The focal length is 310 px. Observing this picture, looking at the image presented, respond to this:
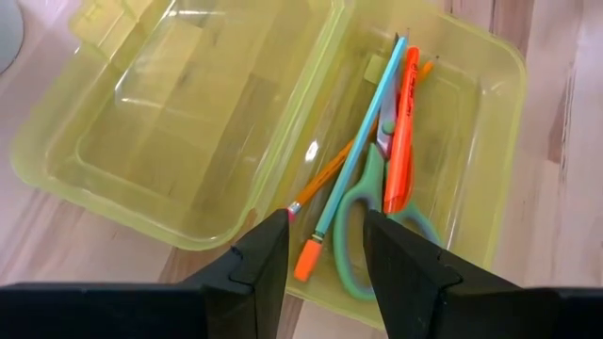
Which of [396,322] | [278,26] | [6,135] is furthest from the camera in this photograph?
[278,26]

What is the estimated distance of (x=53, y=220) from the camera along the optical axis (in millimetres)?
178

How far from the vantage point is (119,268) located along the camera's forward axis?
0.588 feet

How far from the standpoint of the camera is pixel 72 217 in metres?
0.181

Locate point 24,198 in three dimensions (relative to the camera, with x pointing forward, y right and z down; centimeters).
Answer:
(17.8, -16.5, 1.5)

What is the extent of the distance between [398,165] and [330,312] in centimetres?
10.4

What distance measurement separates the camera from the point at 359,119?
8.99 inches

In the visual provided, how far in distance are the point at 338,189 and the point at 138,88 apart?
0.150 m

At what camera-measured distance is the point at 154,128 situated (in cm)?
20.0

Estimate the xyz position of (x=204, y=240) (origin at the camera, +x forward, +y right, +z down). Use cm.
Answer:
(18.9, -6.2, 4.2)

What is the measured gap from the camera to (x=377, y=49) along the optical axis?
245mm

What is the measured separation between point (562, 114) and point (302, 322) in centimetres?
27.9

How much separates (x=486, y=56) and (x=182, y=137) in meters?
0.237

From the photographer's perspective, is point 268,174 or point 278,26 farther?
point 278,26

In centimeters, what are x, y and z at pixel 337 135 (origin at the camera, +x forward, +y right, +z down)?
(22.2, 2.5, -2.7)

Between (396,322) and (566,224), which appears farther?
(566,224)

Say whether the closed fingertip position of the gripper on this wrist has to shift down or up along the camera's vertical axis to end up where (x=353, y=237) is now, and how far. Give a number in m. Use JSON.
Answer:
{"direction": "down", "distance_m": 0.025}

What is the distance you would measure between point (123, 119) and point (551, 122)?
33.7cm

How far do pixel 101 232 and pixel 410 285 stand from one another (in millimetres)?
184

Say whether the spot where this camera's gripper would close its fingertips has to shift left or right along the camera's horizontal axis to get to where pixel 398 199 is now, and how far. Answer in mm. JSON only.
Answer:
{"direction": "right", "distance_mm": 49}

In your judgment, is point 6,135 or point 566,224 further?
point 566,224

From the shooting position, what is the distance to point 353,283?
0.190 meters

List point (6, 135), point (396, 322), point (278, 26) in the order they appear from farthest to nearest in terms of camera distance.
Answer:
1. point (278, 26)
2. point (6, 135)
3. point (396, 322)

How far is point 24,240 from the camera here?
0.174 m

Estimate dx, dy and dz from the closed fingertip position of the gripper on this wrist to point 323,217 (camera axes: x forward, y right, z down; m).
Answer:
(0.086, 0.003, 0.010)

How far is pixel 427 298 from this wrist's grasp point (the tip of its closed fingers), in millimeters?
49

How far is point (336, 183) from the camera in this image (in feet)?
0.665
